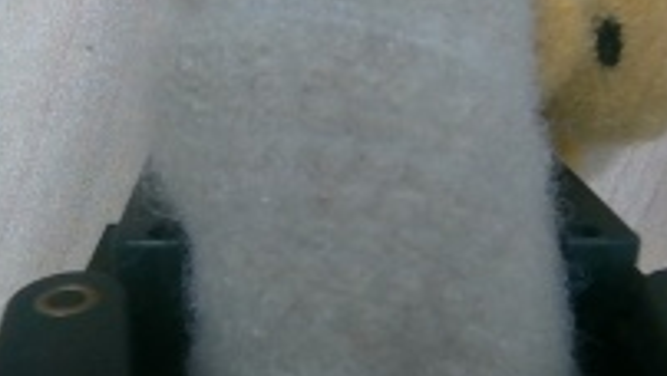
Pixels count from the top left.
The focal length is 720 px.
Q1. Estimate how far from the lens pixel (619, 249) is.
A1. It's about 7.9 cm away.

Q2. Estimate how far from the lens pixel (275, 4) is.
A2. It's about 7.4 cm away.

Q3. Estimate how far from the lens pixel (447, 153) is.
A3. It's about 7.2 cm away.

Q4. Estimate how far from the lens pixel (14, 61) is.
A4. It's about 11.1 cm away.

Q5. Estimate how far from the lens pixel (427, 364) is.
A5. It's about 6.8 cm away.

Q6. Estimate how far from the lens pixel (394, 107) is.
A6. It's about 7.2 cm away.

